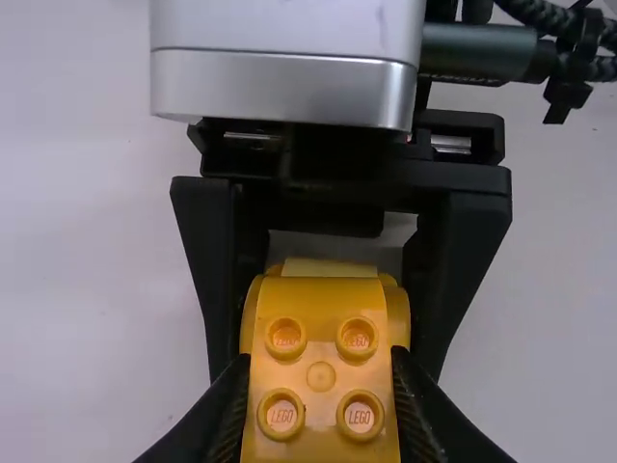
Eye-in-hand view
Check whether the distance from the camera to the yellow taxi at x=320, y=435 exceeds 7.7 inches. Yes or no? No.
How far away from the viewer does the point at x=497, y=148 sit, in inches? 4.6 inches.
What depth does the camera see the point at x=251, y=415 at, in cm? 8.1 centimetres.
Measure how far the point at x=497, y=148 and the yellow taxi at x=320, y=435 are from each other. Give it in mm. 96 millimetres.
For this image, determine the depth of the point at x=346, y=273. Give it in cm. 12.0 centimetres.
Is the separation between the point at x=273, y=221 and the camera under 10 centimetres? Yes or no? No.
